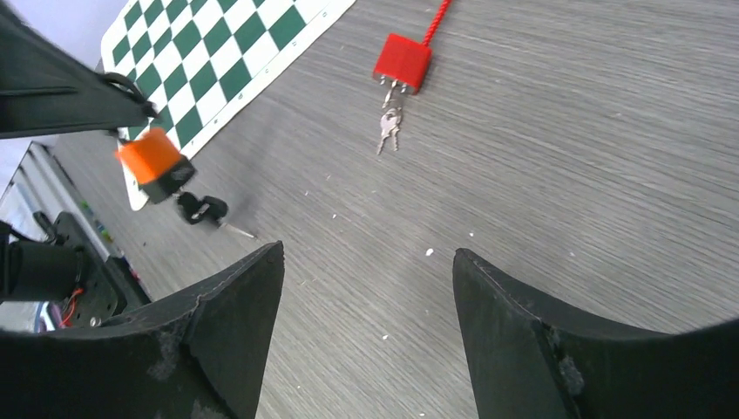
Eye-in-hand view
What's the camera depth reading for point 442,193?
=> about 25 centimeters
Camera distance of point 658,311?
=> about 18 centimeters
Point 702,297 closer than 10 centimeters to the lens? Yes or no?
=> no
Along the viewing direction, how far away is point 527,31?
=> about 24 centimeters
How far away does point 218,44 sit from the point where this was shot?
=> about 41 centimeters
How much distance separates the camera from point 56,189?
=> about 52 centimeters
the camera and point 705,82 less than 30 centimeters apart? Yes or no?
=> yes
